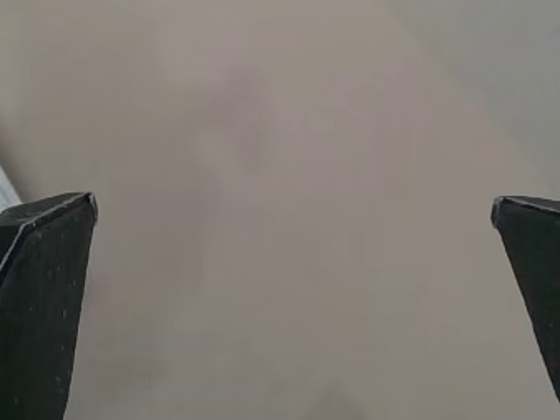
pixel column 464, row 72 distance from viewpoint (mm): 352
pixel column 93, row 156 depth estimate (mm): 245
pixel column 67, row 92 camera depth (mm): 254
